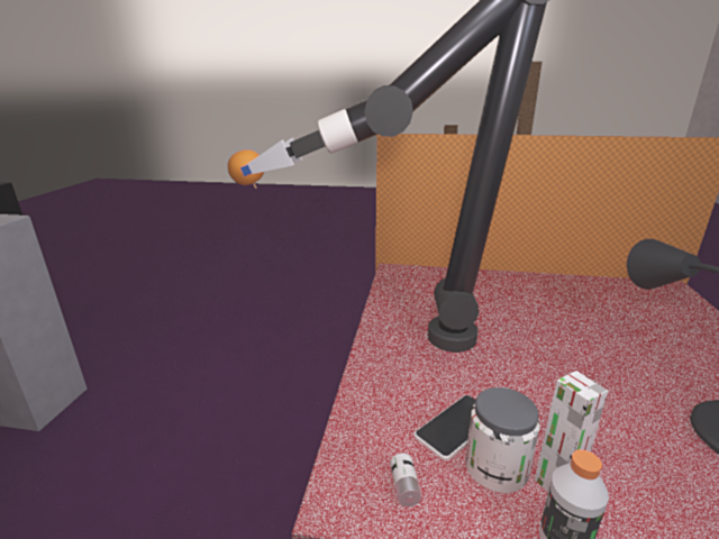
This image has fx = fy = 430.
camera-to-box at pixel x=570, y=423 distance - 539 mm
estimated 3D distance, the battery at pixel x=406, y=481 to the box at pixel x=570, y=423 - 225 mm
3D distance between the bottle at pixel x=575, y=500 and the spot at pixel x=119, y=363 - 2027 mm
